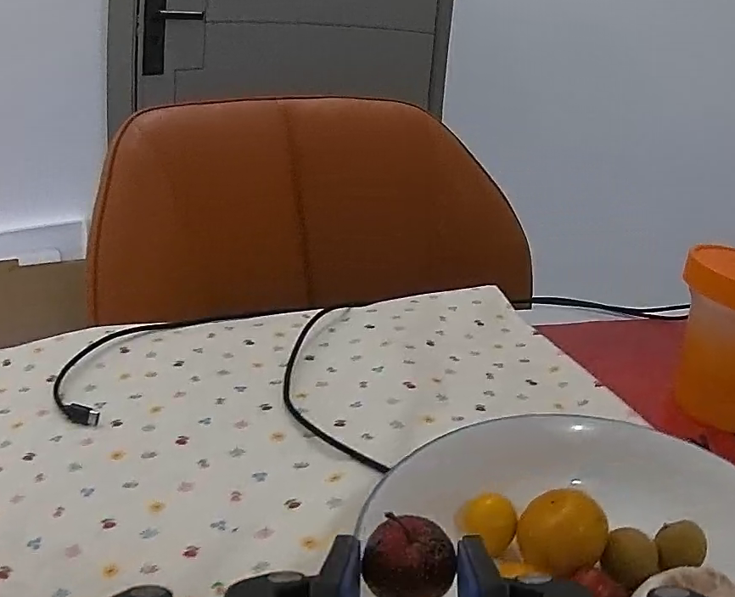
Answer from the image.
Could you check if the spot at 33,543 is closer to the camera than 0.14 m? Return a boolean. false
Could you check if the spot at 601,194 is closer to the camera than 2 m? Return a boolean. true
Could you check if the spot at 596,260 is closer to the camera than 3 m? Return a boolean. true
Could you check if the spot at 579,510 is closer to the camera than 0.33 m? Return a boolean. true
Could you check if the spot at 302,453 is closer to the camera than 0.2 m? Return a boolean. false
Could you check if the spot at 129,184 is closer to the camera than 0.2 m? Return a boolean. false
